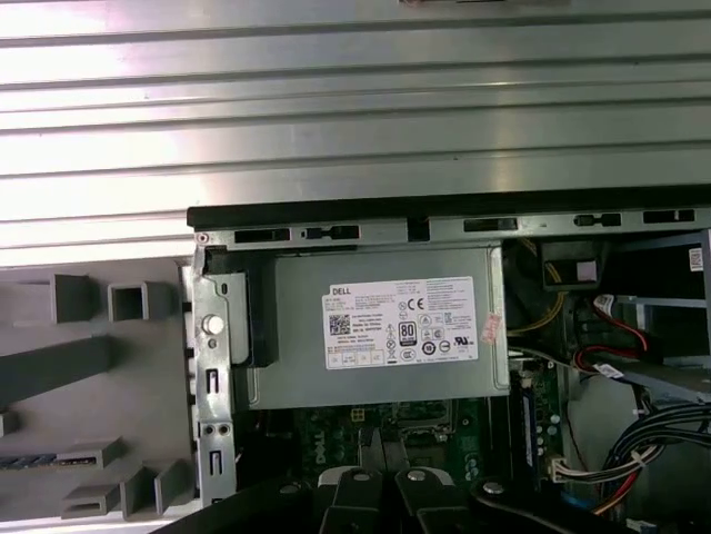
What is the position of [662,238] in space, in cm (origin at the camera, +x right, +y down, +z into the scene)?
(18.4, -2.0, 26.0)

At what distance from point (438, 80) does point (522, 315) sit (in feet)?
0.720

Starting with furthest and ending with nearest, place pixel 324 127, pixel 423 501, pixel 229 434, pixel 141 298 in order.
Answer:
pixel 324 127 → pixel 141 298 → pixel 229 434 → pixel 423 501

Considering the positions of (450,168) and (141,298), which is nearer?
(141,298)

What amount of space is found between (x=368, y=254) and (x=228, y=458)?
118 millimetres

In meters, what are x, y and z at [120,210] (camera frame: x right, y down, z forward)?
(-0.204, -0.053, 0.379)

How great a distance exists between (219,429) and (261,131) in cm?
26.7

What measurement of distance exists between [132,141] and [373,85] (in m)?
0.217

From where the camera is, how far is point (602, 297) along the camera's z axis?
12.29 inches

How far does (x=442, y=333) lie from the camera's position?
0.732ft

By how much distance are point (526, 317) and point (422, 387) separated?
0.631ft

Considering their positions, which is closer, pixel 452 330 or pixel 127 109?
pixel 452 330

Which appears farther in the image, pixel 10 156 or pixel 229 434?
pixel 10 156

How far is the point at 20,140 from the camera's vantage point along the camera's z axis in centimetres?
37.9

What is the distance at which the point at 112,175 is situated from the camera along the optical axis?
380 mm

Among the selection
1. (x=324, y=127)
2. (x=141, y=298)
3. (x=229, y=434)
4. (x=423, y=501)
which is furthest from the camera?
(x=324, y=127)

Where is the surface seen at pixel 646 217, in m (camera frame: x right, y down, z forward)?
(0.146, -0.028, 0.218)

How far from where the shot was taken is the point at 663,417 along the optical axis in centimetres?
30.6

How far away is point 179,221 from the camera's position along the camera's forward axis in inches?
14.95

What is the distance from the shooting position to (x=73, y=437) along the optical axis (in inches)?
14.37

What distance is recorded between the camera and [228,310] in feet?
0.683

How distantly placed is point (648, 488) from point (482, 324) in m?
0.292

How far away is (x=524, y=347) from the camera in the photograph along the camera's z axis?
0.364 meters
